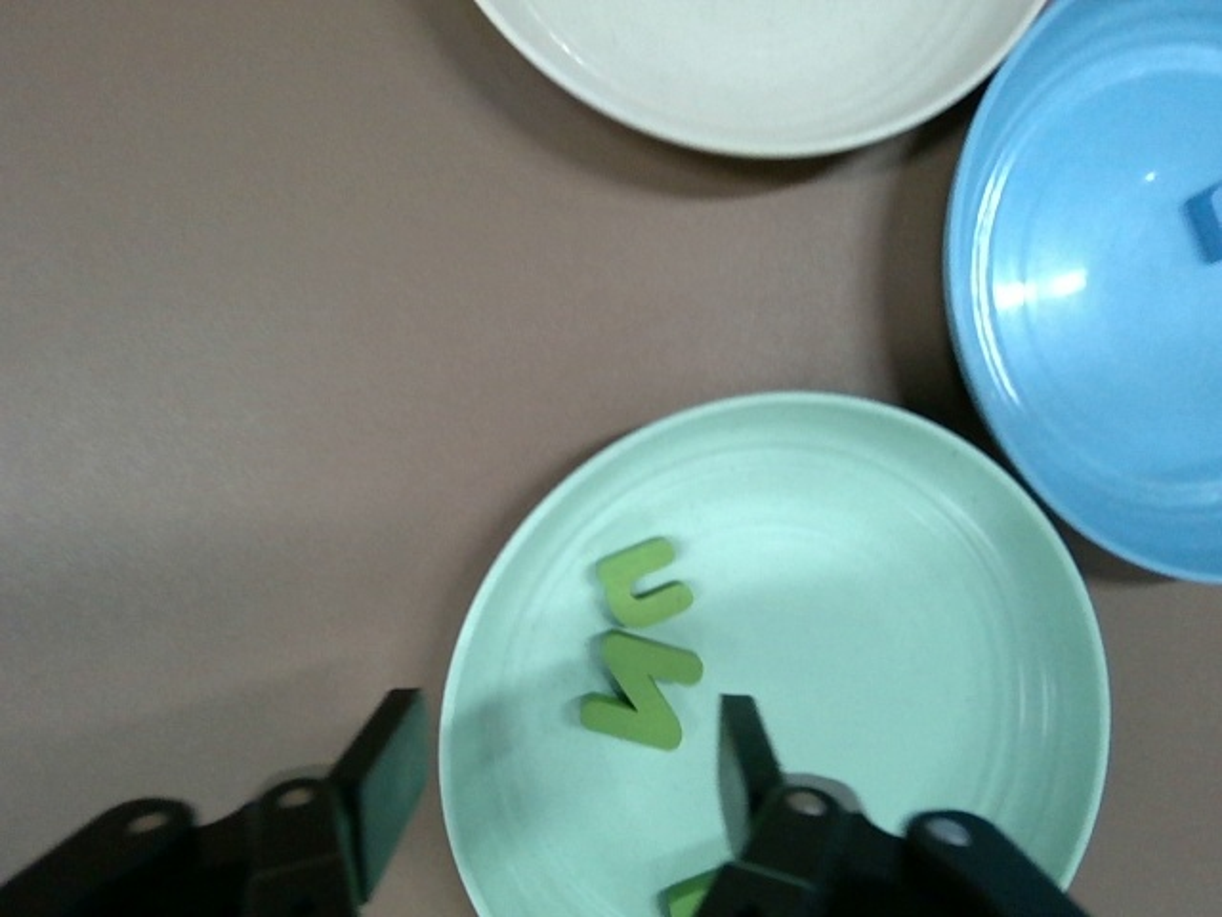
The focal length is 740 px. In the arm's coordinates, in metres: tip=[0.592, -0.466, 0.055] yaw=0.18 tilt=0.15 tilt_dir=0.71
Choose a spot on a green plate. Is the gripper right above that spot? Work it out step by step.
Green plate: pixel (898, 633)
Spot straight below the gripper: (559, 676)
Offset right in the image ≈ 0.104 m
Offset up in the image ≈ 0.007 m
Image right, in the arm's axes = (cos(yaw), sin(yaw)) = (cos(0.18), sin(0.18)) = (0.984, 0.179)
Image up, in the arm's axes = (-sin(yaw), cos(yaw)) = (-0.179, 0.984)
Move = offset right × image right + offset up × image up = 0.104 × (0.984, 0.179) + 0.007 × (-0.179, 0.984) = (0.101, 0.026) m
New position = tip + move = (0.592, -0.466) + (0.101, 0.026) = (0.693, -0.440) m
Distance to move = √(0.101² + 0.026²) = 0.104 m
Lined up (within 0.02 m)? 0.104 ≥ 0.02, so no
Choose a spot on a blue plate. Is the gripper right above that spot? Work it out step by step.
Blue plate: pixel (1089, 383)
Spot straight below the gripper: (559, 676)
Offset right in the image ≈ 0.168 m
Offset up in the image ≈ 0.084 m
Image right, in the arm's axes = (cos(yaw), sin(yaw)) = (cos(0.18), sin(0.18)) = (0.984, 0.179)
Image up, in the arm's axes = (-sin(yaw), cos(yaw)) = (-0.179, 0.984)
Move = offset right × image right + offset up × image up = 0.168 × (0.984, 0.179) + 0.084 × (-0.179, 0.984) = (0.150, 0.113) m
New position = tip + move = (0.592, -0.466) + (0.150, 0.113) = (0.742, -0.353) m
Distance to move = √(0.150² + 0.113²) = 0.188 m
Lined up (within 0.02 m)? 0.188 ≥ 0.02, so no
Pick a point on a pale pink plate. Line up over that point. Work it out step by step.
Pale pink plate: pixel (764, 79)
Spot straight below the gripper: (559, 676)
Offset right in the image ≈ 0.063 m
Offset up in the image ≈ 0.174 m
Image right, in the arm's axes = (cos(yaw), sin(yaw)) = (cos(0.18), sin(0.18)) = (0.984, 0.179)
Image up, in the arm's axes = (-sin(yaw), cos(yaw)) = (-0.179, 0.984)
Move = offset right × image right + offset up × image up = 0.063 × (0.984, 0.179) + 0.174 × (-0.179, 0.984) = (0.031, 0.182) m
New position = tip + move = (0.592, -0.466) + (0.031, 0.182) = (0.623, -0.284) m
Distance to move = √(0.031² + 0.182²) = 0.185 m
Lined up before the move (within 0.02 m)? 0.185 ≥ 0.02, so no
